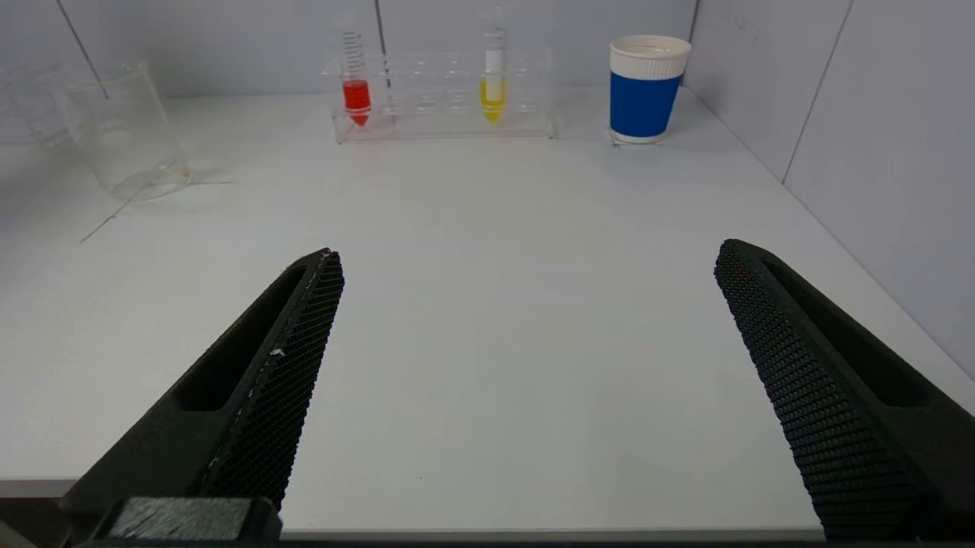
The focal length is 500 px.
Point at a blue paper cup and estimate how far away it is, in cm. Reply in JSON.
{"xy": [648, 58], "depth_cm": 45.5}
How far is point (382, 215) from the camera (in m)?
0.42
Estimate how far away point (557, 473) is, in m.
0.23
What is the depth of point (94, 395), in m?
0.27
